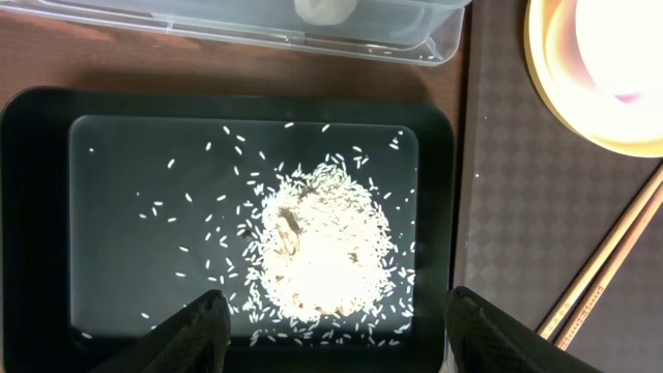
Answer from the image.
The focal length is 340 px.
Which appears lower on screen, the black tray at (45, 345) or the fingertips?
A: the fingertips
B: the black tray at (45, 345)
B: the black tray at (45, 345)
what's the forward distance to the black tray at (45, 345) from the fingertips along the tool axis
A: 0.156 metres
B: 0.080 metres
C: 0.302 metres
B: 0.080 metres
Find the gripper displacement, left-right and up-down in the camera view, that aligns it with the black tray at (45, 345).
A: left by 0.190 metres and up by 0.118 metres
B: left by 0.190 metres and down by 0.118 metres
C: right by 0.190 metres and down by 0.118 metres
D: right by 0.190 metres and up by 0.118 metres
B: left by 0.190 metres and down by 0.118 metres
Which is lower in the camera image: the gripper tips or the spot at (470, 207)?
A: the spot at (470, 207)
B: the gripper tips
B: the gripper tips
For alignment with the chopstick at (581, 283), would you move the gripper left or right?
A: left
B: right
B: right
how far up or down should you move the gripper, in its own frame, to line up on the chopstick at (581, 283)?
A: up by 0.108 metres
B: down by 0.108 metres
B: down by 0.108 metres
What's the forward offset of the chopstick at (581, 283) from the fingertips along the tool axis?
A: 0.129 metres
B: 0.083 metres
A: 0.129 metres
